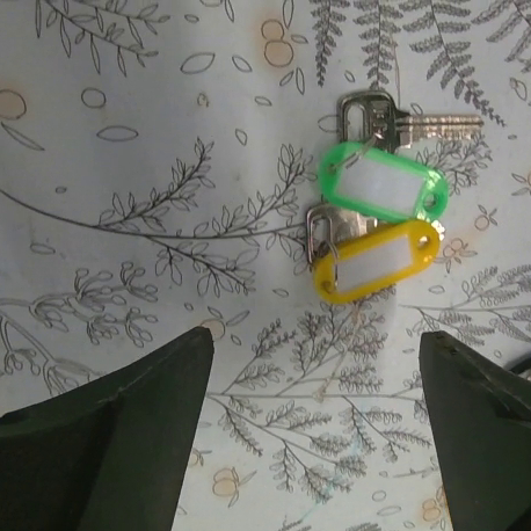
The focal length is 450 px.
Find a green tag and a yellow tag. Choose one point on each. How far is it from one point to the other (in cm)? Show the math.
Green tag: pixel (372, 182), depth ≈ 15.2 cm
Yellow tag: pixel (377, 260), depth ≈ 16.1 cm
Offset across the image ≈ 2.6 cm
Depth offset = 16.1 − 15.2 = 0.9 cm
Distance = √(offset across the image² + depth offset²) = √(2.6² + 0.9²) = 2.8 cm
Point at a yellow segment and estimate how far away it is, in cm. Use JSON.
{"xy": [423, 240], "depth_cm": 16.6}
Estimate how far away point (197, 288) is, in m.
0.154
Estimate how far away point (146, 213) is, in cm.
14.3
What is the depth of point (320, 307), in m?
0.167
